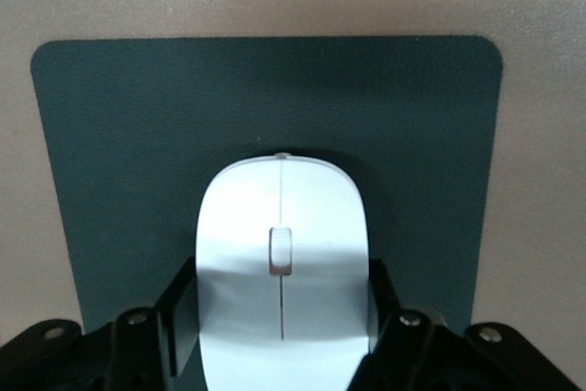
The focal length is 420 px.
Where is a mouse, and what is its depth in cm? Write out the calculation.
Location: (282, 237)
Edges: (196, 271), (368, 271)
Size in pixels = 368 - 196 = 172 px
Real size ≈ 5.5 cm
Distance = focal length × real size / size in pixels = 420 × 5.5 / 172 = 13.4 cm
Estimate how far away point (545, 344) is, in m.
0.178
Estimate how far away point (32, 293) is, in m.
0.175
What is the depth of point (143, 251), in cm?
16.8
